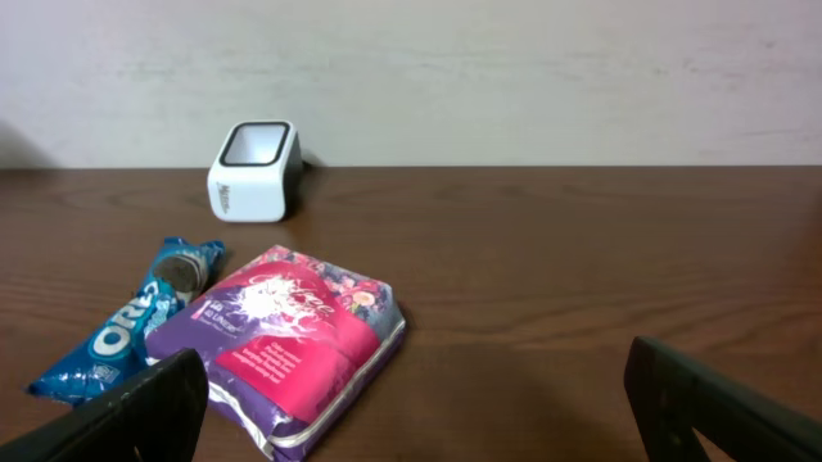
Listing them right to left as the camera sees them, which should I name first, the purple package or the packet seen at (107, 359)?
Answer: the purple package
If the next step is backing off from the purple package, which way, left or right in the camera image, should the gripper head?
Answer: right
If this photo were flipped left to right, which half would the packet seen at (107, 359) appear in, left or right?
Answer: right
